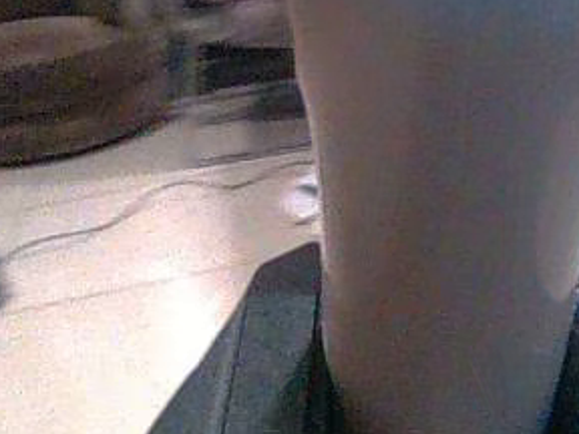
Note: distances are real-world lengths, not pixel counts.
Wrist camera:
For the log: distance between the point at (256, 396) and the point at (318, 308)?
11 millimeters
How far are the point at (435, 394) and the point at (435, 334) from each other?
6 millimeters
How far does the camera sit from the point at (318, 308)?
70 millimeters
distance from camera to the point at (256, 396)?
63 millimeters
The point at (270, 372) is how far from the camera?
65 millimeters
